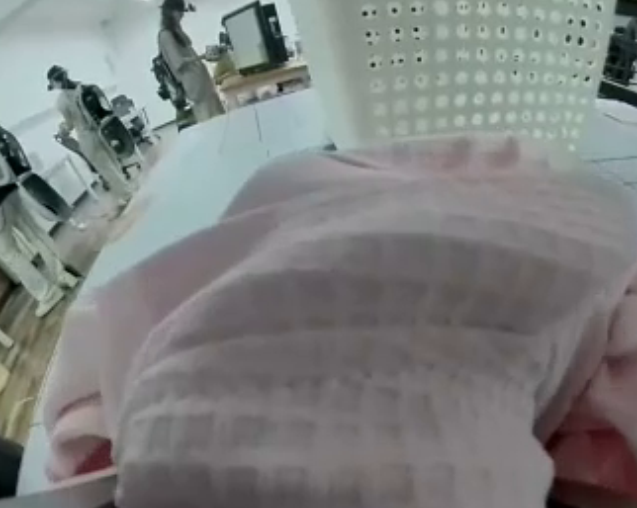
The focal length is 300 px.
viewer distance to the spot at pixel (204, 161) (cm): 48.6
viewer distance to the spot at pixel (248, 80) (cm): 186.6
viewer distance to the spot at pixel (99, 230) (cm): 268.0
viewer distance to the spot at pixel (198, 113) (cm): 232.0
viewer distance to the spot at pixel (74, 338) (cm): 21.3
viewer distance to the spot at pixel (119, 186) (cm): 277.6
